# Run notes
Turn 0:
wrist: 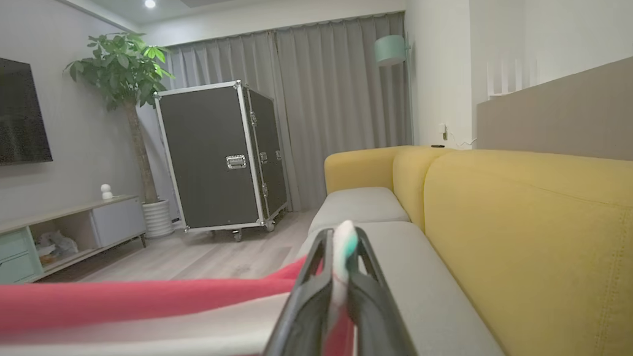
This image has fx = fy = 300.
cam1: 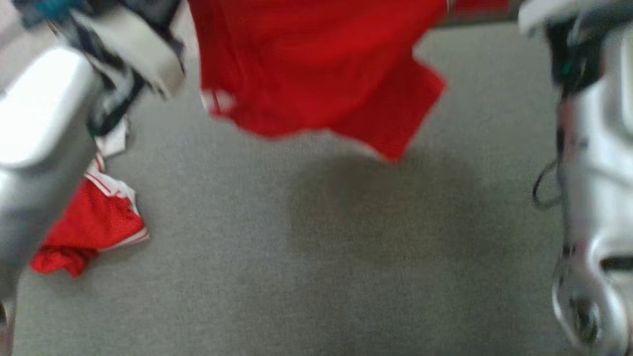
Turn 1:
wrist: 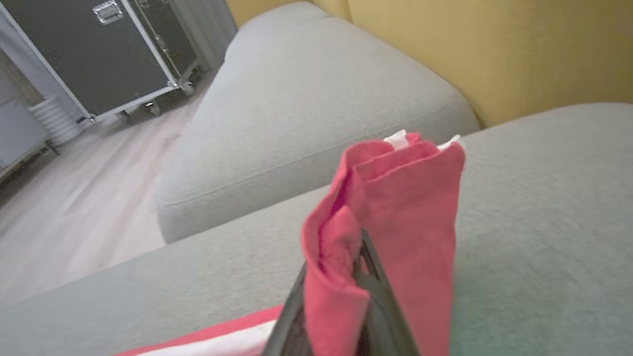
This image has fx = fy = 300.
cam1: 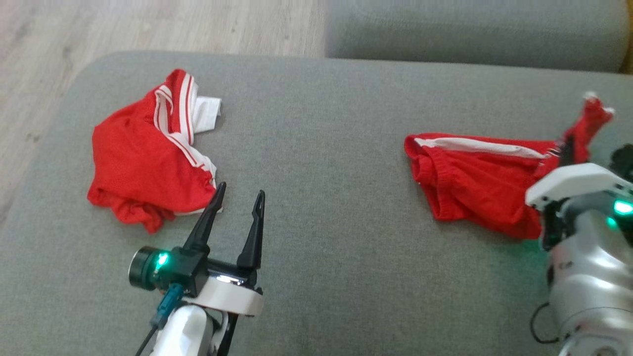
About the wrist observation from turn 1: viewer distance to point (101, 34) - 2.1 metres
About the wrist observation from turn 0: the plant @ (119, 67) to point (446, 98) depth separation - 0.8 metres
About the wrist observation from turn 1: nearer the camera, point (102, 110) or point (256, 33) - point (256, 33)
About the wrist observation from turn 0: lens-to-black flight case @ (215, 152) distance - 2.5 metres
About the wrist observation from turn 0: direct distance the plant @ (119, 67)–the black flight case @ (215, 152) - 1.2 metres
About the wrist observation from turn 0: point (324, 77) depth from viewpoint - 3.4 metres
